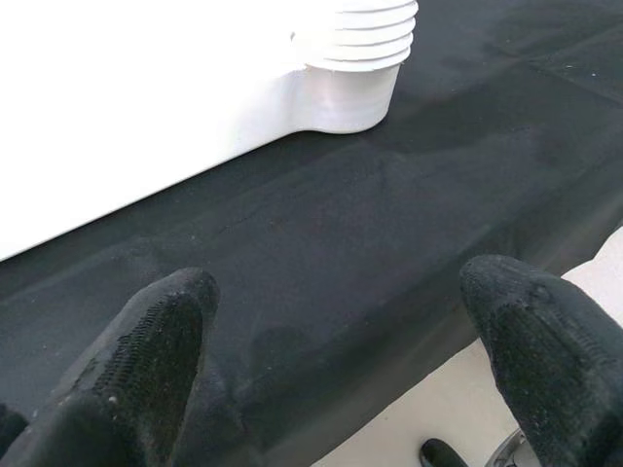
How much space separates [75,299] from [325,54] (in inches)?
5.59

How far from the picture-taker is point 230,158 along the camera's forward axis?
0.627 feet

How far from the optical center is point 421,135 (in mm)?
212

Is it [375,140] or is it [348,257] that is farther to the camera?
[375,140]

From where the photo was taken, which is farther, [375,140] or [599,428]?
[375,140]

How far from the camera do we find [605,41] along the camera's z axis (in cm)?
28.3

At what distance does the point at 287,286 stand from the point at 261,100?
0.277ft

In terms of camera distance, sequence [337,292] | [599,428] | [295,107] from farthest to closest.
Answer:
[295,107], [337,292], [599,428]

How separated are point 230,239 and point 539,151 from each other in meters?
0.164

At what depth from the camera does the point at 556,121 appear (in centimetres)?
22.2

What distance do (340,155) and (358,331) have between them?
9.3 cm

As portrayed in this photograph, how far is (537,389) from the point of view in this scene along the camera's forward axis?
0.072m

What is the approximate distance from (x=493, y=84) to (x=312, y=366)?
207mm

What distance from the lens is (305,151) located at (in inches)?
7.98

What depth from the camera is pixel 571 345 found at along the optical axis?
6.4 centimetres

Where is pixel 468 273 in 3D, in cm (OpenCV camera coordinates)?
(3.7, 1.0, 9.6)

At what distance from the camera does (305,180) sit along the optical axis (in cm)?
19.0

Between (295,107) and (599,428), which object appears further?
(295,107)

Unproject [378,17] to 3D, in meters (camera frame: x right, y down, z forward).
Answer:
(0.026, -0.088, 0.160)

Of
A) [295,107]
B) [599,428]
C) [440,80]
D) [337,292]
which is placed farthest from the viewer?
[440,80]

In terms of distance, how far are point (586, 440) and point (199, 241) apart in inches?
5.57

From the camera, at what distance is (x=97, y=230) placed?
0.169 meters

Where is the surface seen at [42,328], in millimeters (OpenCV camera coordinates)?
(-98, 34, 141)
